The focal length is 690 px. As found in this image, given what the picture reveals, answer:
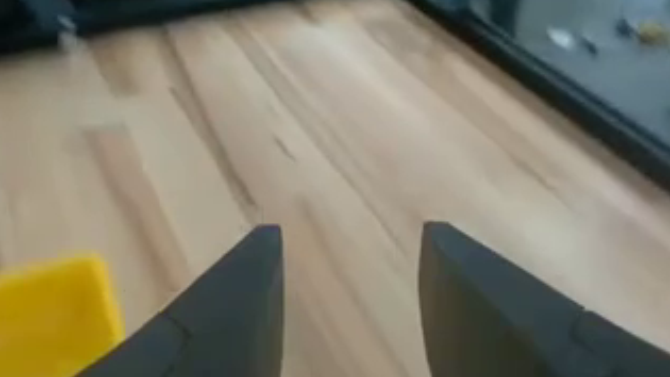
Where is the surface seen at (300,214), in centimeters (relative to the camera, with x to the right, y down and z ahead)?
(-2.1, 1.4, 41.2)

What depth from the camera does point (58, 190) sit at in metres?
0.414

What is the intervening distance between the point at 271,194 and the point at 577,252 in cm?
18.0

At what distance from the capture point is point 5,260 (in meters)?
0.368

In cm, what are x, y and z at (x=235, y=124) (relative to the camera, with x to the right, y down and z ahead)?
(-7.1, -4.5, 47.9)

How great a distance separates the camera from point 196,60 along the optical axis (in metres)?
0.546

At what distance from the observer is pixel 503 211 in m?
0.425

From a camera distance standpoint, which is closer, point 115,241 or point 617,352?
point 617,352

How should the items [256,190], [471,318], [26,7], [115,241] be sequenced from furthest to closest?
[26,7] > [256,190] > [115,241] > [471,318]

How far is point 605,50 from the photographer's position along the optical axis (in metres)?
2.464

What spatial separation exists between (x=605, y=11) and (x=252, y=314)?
292.7cm

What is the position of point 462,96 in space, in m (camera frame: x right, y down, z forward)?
(0.096, -0.070, 0.525)

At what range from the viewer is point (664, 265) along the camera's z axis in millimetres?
398

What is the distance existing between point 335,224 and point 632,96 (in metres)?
2.060

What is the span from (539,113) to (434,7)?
16.0cm

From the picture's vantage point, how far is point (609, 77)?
2297 millimetres

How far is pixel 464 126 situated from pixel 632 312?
0.569 feet

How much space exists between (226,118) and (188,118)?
0.027 meters

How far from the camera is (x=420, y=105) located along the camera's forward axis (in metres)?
0.511

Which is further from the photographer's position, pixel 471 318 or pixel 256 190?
pixel 256 190

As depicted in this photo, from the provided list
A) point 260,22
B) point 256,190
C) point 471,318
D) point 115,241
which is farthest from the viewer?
point 260,22

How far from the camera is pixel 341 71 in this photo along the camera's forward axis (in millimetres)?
545
